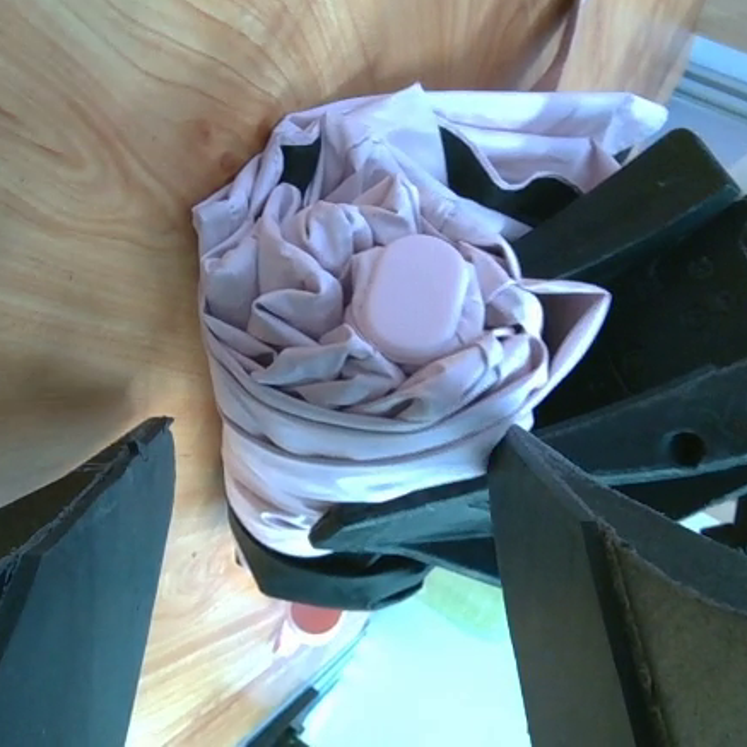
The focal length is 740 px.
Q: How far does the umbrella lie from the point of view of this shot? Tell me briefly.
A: The camera is separated from the umbrella by 0.128 metres.
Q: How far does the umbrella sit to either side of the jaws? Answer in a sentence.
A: The lateral shift required before the jaws line up with the umbrella is 0.013 metres to the right.
